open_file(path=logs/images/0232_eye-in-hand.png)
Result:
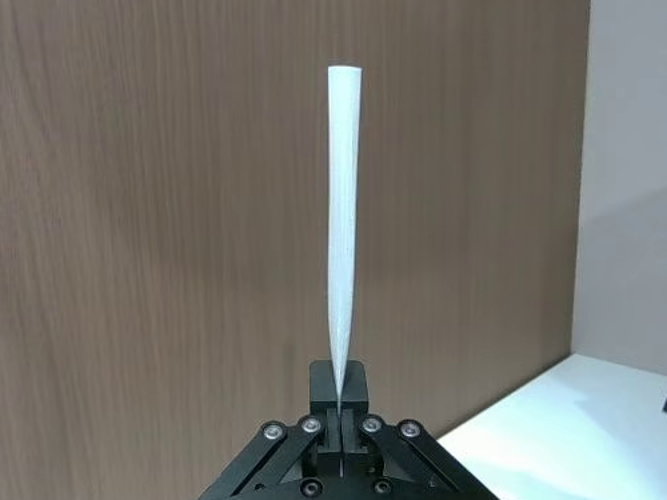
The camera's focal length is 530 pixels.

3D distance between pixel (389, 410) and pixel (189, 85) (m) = 0.319
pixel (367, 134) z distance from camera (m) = 0.393
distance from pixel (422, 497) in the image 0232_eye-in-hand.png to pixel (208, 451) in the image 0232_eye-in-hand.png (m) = 0.271
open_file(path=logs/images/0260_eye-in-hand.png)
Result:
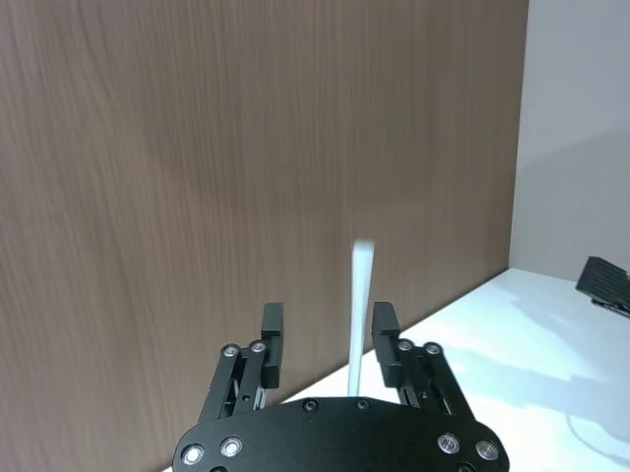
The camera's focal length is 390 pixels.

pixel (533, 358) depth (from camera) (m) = 0.468
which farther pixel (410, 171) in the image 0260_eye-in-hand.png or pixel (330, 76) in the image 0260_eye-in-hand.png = pixel (410, 171) in the image 0260_eye-in-hand.png
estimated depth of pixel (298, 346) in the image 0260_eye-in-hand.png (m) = 0.405
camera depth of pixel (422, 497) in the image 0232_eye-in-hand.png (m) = 0.102
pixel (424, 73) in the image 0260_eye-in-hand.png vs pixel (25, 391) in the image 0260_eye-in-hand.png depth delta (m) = 0.189
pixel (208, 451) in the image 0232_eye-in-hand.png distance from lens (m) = 0.340
